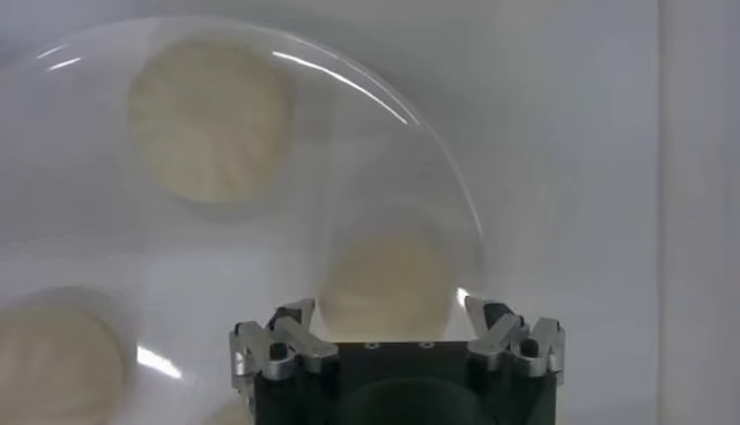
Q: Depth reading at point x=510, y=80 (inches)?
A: 10.9
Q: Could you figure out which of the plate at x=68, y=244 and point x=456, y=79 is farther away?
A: point x=456, y=79
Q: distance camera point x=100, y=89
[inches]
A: 8.0
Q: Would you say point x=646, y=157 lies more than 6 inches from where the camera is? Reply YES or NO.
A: YES
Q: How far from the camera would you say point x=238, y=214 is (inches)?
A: 8.9
